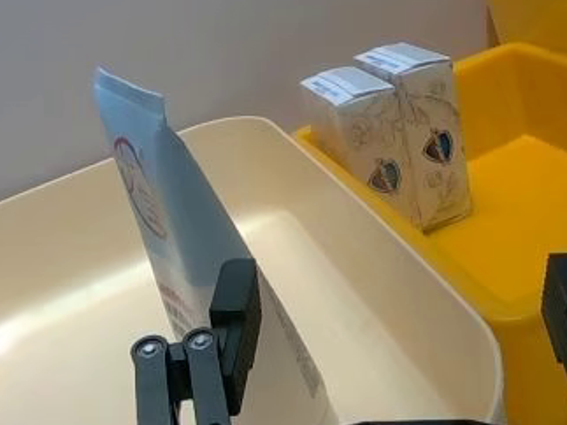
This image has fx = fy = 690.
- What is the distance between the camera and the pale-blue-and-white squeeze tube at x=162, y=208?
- ~226 millimetres
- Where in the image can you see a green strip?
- Not found
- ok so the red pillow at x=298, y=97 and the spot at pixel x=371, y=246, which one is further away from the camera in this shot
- Not in this picture
